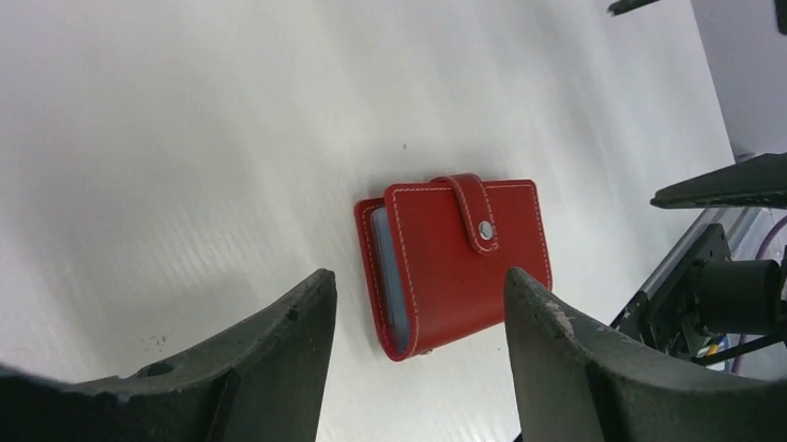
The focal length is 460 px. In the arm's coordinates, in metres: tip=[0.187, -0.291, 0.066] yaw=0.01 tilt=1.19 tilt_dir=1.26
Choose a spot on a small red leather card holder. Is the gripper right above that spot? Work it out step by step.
Small red leather card holder: pixel (466, 228)
Going straight down, the gripper lands at: (329, 288)
Error right in the image: about 0.058 m
Error up in the image: about 0.029 m
Image right, in the arm's axes = (cos(yaw), sin(yaw)) = (cos(0.01), sin(0.01)) = (1.000, 0.010)
Image up, in the arm's axes = (-sin(yaw), cos(yaw)) = (-0.010, 1.000)
Move = error right * image right + error up * image up = 0.058 * (1.000, 0.010) + 0.029 * (-0.010, 1.000) = (0.058, 0.030) m
Goal = tip + move = (0.187, -0.291) + (0.058, 0.030) = (0.245, -0.261) m
Length of the move = sqrt(0.058^2 + 0.030^2) = 0.065 m
Lined up (within 0.02 m)? 0.065 >= 0.02, so no
